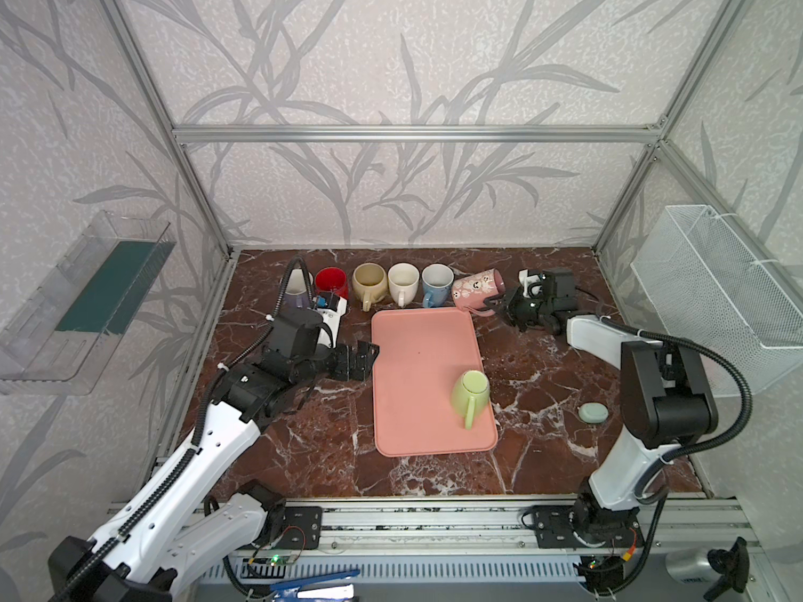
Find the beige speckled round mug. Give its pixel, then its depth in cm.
(367, 280), 110.6 cm
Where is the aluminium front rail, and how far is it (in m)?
(442, 539), 0.744 m
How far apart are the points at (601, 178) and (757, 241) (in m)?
0.44
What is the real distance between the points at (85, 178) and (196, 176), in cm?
33.9
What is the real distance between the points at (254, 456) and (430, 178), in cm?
81.6
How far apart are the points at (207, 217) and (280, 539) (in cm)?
84.8
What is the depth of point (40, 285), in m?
0.63
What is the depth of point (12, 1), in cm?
59.0
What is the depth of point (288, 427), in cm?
88.1
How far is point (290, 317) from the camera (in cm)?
55.4
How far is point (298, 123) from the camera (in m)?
0.96
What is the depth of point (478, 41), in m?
0.83
